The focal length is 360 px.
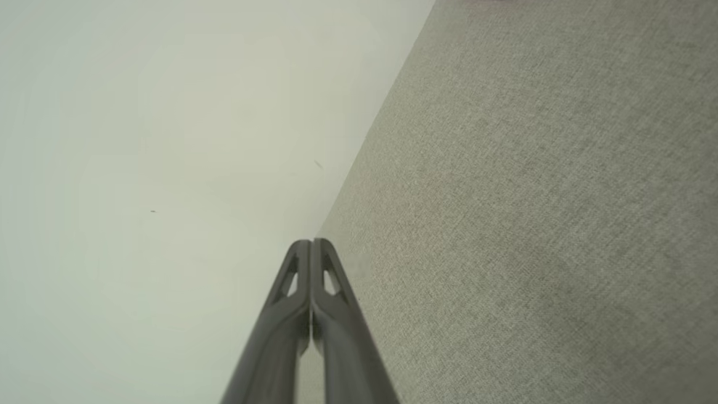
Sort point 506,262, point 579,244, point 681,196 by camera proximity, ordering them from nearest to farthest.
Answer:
1. point 681,196
2. point 579,244
3. point 506,262

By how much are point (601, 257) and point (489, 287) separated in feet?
0.19

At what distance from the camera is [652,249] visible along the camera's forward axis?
0.14 meters

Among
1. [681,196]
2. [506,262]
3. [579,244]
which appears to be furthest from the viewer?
[506,262]

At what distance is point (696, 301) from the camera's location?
0.12m

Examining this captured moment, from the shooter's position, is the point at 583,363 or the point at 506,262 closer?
the point at 583,363

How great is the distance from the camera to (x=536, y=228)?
0.610 feet

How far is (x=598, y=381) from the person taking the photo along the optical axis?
0.445ft

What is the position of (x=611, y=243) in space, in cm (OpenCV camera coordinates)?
(10.2, 1.7, 15.1)

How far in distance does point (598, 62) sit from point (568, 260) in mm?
101

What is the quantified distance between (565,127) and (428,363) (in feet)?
0.49

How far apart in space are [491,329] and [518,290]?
0.03m

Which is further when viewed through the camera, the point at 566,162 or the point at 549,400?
the point at 566,162

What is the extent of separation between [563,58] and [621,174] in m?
0.09

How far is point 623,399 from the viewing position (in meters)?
0.13

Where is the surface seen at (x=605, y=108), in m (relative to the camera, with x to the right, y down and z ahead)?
(0.112, -0.042, 0.177)

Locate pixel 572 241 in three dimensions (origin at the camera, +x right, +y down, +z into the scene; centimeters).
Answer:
(9.5, 1.8, 16.6)

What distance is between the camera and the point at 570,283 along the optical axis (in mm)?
159

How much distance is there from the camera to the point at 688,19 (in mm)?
158

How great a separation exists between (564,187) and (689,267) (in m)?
0.06

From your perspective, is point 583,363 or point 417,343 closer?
point 583,363

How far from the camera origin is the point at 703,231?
4.99 inches

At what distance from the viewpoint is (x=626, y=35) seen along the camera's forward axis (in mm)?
182
